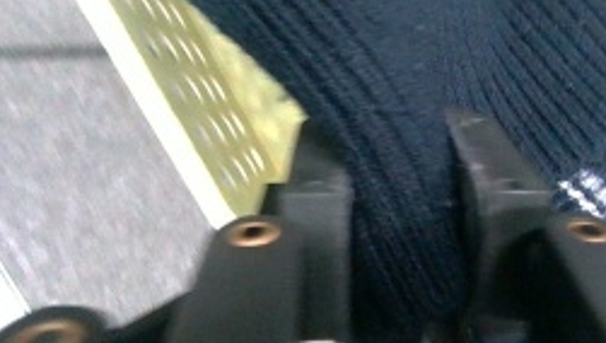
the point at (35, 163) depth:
873 mm
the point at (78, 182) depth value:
874 mm
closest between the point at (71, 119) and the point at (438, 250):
the point at (438, 250)
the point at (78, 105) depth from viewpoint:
861 mm
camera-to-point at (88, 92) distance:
858 mm
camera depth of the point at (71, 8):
846 mm
